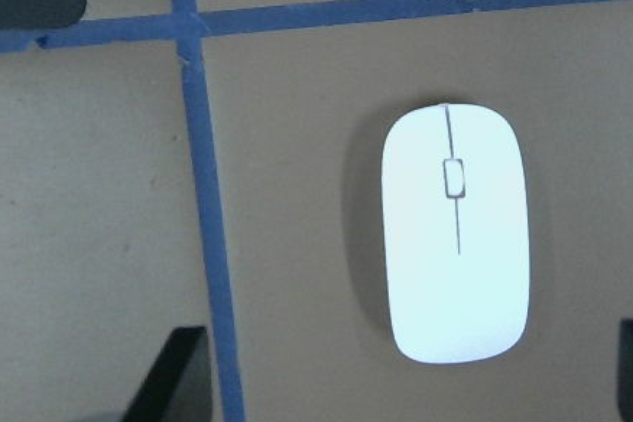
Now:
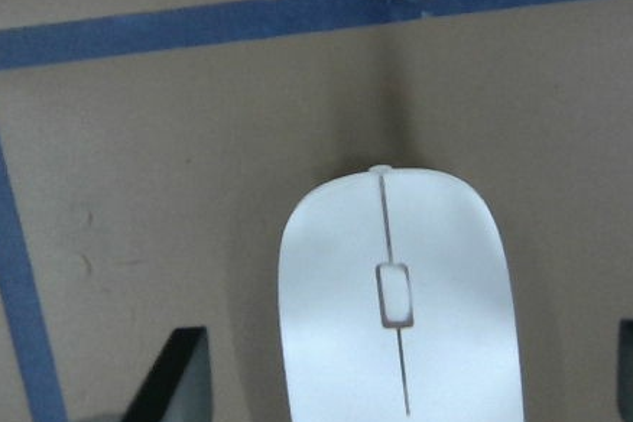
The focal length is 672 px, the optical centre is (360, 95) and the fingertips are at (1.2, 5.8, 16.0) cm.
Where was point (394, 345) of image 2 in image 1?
[452, 209]
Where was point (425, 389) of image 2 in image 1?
[470, 237]
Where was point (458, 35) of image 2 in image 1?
[495, 23]
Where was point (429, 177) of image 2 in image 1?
[476, 109]
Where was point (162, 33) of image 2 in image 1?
[314, 17]
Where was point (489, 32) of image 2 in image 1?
[514, 22]
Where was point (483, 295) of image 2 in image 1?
[508, 180]
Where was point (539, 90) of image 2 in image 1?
[544, 59]
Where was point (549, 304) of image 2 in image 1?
[546, 198]
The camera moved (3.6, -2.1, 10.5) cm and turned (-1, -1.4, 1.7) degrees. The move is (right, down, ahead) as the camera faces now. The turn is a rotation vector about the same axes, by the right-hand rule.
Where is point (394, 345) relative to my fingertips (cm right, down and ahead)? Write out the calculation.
Match in image 1: (452, 209)
Lens distortion: small
Corrected for the turn = (452, 209) rotated by (1, 1.4, -1.7) degrees = (472, 194)
Shift in y = 194 - 345 = -151 px
Pixels from centre = 194 - 95 = 99 px
Depth = (focal length × move down - pixels from centre × move ahead) / shift = (672 × (-2.1) - 99 × 10.5) / (-151) = (-1411.2 - 1039.5) / (-151) = -2450.7 / (-151) = 16.2 cm
Right of the camera = (x - centre x) × depth / focal length = (394 - 360) × 16.2 / 672 = 0.8 cm
Down from the camera = (y - centre y) × depth / focal length = (345 - 95) × 16.2 / 672 = 6.0 cm
Offset = (right, down, depth) - fingertips = (0.8, 6.0, 16.2) - (1.2, 5.8, 16.0) = (-0.4, 0.2, 0.2) cm
Between the fingers? yes
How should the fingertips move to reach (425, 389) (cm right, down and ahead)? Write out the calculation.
Match in image 1: (470, 237)
Lens distortion: small
Corrected for the turn = (470, 237) rotated by (1, 1.4, -1.7) degrees = (491, 222)
Shift in y = 222 - 389 = -167 px
Pixels from centre = 222 - 95 = 127 px
Depth = (focal length × move down - pixels from centre × move ahead) / shift = (672 × (-2.1) - 127 × 10.5) / (-167) = (-1411.2 - 1333.5) / (-167) = -2744.7 / (-167) = 16.4 cm
Right of the camera = (x - centre x) × depth / focal length = (425 - 360) × 16.4 / 672 = 1.6 cm
Down from the camera = (y - centre y) × depth / focal length = (389 - 95) × 16.4 / 672 = 7.2 cm
Offset = (right, down, depth) - fingertips = (1.6, 7.2, 16.4) - (1.2, 5.8, 16.0) = (0.4, 1.4, 0.4) cm
Between the fingers? maybe
